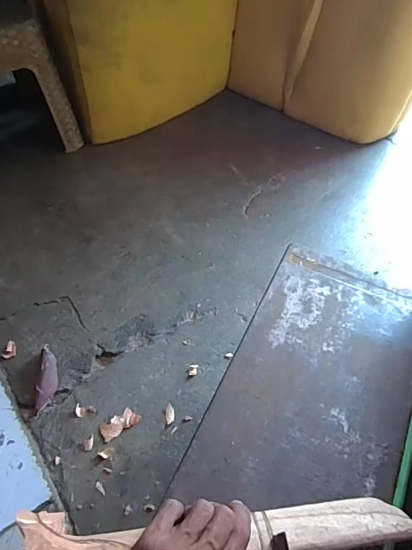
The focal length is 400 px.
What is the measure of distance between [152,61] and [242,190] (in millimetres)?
372

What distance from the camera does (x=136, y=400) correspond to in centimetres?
68.1

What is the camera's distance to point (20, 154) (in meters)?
1.045

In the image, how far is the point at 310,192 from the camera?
99.8 centimetres

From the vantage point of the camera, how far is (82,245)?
0.871m

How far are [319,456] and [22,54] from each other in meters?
0.951

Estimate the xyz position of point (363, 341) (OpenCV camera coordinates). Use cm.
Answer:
(19.0, 8.3, 49.7)

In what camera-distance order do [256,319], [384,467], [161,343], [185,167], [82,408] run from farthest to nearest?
[185,167] → [161,343] → [82,408] → [256,319] → [384,467]

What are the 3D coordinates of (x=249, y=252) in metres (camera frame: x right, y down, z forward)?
(0.091, -0.046, 0.871)

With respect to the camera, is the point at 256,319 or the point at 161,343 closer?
the point at 256,319

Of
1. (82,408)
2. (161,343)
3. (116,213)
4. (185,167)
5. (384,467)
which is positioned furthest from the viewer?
(185,167)

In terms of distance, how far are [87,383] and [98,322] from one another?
0.407 ft

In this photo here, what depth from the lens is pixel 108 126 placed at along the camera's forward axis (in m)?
1.038

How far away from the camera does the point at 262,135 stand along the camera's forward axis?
3.734 feet

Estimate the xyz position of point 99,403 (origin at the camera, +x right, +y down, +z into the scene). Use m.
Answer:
(-0.184, 0.223, 0.675)

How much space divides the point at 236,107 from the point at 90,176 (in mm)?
470

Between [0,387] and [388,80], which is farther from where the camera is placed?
[388,80]

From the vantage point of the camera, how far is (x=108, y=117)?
3.354 feet

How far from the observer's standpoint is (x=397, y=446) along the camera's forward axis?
1.402 ft

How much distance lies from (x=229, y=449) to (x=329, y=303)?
9.02 inches

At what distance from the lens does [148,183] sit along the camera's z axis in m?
1.010

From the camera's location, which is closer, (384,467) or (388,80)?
(384,467)

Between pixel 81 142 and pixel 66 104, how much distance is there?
4.17 inches
